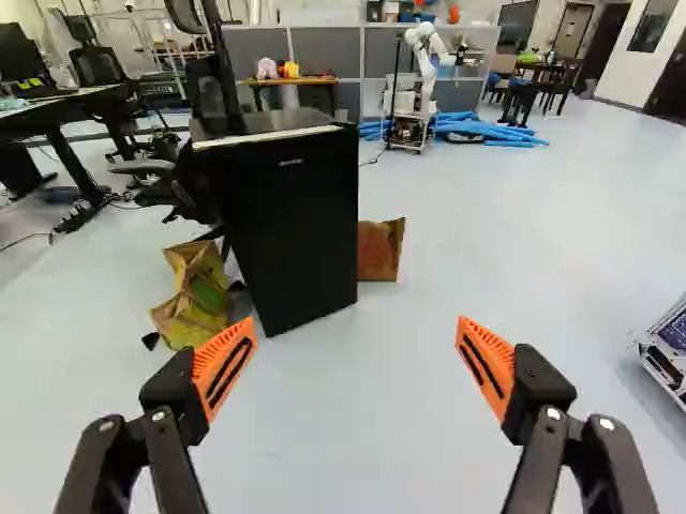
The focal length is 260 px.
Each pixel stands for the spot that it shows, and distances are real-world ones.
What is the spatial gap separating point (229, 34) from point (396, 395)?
12.264 feet

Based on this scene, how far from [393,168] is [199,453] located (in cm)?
264.5

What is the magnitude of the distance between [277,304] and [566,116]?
6.366 metres

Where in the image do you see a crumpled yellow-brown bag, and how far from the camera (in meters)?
[202, 293], 1.093 meters

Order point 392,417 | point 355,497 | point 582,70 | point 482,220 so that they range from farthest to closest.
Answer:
1. point 582,70
2. point 482,220
3. point 392,417
4. point 355,497

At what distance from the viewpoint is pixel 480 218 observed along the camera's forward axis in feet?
6.250

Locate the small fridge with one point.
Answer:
(299, 220)

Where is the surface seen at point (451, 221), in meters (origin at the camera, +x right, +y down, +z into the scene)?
(0.717, -0.350, 1.871)

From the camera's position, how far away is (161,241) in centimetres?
171.4

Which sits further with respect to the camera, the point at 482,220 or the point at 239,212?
the point at 482,220

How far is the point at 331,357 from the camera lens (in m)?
1.068

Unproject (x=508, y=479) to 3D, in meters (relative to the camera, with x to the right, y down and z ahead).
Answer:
(0.477, 0.651, 0.770)

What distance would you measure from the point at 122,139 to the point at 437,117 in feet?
10.755

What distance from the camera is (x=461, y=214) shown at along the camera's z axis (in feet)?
6.370

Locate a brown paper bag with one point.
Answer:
(378, 248)

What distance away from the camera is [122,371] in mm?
1019

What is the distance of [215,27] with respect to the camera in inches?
36.13

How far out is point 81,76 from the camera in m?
1.960

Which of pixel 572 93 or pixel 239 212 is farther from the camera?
pixel 572 93

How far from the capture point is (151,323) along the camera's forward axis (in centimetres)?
119.7
